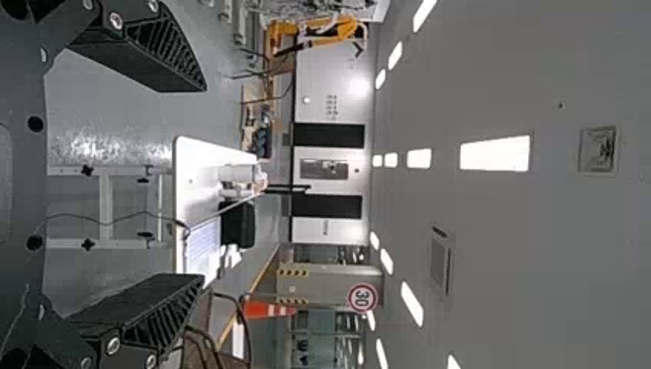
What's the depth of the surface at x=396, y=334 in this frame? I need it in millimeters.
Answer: about 6234 millimeters
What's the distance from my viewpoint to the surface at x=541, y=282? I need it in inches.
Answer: about 89.7 inches
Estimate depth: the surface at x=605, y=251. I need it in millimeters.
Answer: about 1773 millimeters
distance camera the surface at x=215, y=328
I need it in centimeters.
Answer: about 391.6 centimeters
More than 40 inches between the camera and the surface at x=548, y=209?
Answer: yes
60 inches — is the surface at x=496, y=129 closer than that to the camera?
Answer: no
